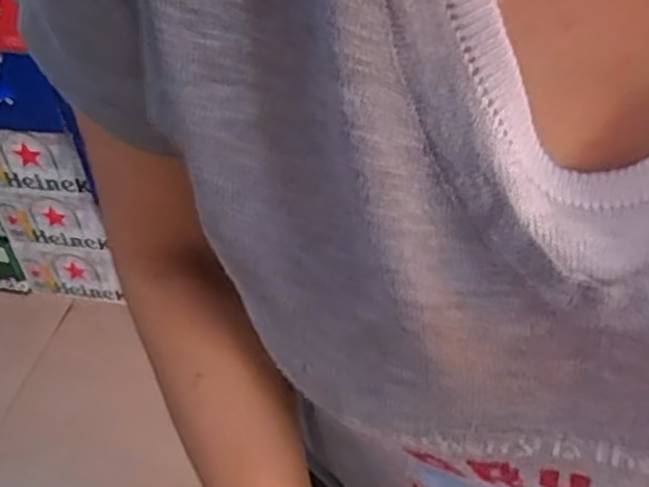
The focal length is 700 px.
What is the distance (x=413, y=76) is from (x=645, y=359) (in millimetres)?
96

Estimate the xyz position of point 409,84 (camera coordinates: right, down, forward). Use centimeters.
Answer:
(2.1, -4.1, 18.5)

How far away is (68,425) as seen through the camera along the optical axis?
1.52 m

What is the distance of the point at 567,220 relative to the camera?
0.19 m

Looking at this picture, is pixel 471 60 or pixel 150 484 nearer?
pixel 471 60

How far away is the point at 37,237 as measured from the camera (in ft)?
5.30

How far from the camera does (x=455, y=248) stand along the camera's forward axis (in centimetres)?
20.0

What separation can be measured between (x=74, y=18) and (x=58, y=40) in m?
0.02

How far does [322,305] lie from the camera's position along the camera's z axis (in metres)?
0.22

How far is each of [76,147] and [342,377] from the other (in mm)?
1271

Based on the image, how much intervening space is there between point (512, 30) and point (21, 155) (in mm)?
1433

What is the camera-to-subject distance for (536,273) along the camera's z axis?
0.621ft

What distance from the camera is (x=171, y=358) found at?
0.37 metres

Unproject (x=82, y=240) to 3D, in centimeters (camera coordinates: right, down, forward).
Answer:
(-57.9, -0.6, 160.1)

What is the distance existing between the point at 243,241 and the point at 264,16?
2.68 inches

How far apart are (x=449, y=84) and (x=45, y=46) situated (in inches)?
7.08

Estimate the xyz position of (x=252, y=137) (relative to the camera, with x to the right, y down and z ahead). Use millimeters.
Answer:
(-23, -32, 210)

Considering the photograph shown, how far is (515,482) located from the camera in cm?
23.7

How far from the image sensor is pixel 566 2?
174 mm
